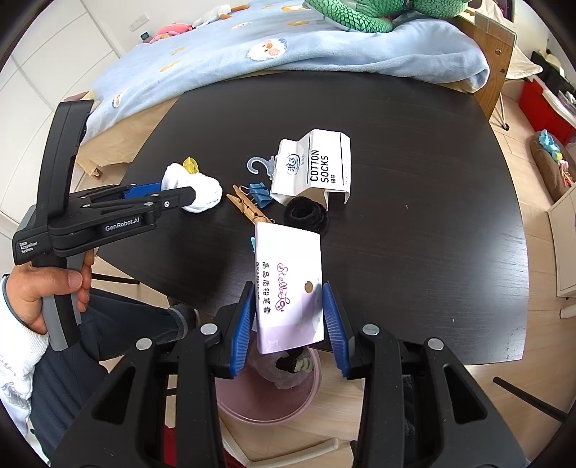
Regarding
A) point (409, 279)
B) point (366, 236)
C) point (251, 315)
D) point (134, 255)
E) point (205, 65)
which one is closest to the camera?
point (251, 315)

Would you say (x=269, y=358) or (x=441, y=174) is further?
(x=269, y=358)

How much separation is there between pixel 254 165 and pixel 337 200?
10.3 cm

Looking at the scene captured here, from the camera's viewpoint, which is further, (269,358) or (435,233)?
(269,358)

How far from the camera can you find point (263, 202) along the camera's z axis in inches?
8.12

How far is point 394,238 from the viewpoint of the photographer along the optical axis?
0.171 meters

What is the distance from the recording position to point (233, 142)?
10.40 inches

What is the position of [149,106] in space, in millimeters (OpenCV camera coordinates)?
(-377, -348, 443)

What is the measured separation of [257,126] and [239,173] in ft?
0.261

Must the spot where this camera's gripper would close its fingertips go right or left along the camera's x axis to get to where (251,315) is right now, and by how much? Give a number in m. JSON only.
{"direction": "left", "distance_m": 0.018}

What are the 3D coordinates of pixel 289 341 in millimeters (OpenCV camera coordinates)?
(1, 55, 104)

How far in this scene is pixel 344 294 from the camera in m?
0.163

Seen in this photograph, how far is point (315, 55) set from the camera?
11.16 inches

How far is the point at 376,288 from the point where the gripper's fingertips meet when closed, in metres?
0.075

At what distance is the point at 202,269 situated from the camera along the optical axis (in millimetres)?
200

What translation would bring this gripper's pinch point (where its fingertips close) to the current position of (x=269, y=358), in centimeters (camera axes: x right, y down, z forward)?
(-4.4, 26.7, 34.7)

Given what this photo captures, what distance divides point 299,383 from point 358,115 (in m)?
0.533

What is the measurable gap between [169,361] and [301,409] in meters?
0.306

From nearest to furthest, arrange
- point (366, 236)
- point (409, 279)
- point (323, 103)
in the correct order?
point (409, 279), point (366, 236), point (323, 103)

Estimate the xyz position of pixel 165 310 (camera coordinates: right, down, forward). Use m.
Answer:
(-0.276, 0.174, 0.423)

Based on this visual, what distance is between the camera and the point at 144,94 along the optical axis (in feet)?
1.388

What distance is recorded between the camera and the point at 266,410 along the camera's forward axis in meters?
0.316

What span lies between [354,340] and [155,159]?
365mm

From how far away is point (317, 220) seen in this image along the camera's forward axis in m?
0.178

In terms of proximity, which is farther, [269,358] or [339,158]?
[269,358]

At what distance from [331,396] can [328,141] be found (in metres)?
0.541

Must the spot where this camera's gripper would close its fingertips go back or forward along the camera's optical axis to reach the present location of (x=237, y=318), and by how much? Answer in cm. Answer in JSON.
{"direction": "back", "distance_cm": 4.1}
